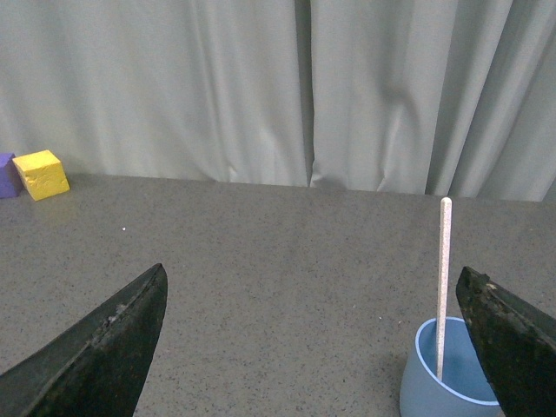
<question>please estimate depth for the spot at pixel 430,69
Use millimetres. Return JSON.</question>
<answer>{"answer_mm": 551}</answer>
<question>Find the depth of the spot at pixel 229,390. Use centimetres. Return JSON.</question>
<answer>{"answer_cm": 35.0}</answer>
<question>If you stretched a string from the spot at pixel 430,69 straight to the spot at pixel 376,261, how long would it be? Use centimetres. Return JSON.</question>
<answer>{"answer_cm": 31.9}</answer>
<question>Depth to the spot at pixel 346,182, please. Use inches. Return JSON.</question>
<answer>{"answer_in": 26.8}</answer>
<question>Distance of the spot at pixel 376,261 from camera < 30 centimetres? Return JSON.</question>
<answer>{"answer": false}</answer>
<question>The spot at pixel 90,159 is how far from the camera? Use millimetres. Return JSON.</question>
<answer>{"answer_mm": 673}</answer>
